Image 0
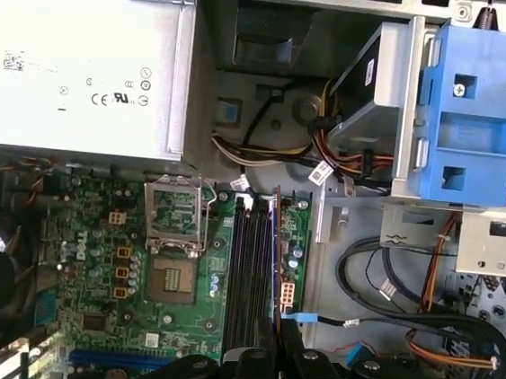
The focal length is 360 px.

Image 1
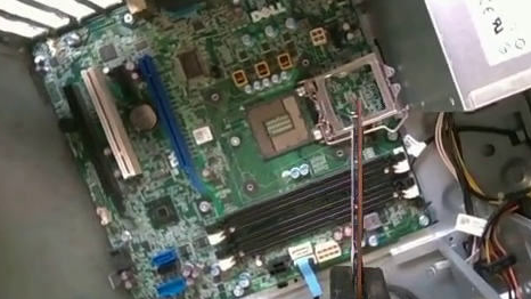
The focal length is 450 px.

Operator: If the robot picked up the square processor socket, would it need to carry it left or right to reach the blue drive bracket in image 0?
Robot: right
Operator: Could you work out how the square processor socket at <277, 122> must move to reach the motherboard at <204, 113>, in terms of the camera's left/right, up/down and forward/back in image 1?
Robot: 57mm to the left; 7mm up; 1mm back
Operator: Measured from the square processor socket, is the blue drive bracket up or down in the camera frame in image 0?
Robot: up
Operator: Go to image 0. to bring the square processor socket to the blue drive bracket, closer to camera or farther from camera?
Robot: closer
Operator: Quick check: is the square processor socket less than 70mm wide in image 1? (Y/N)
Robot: Y
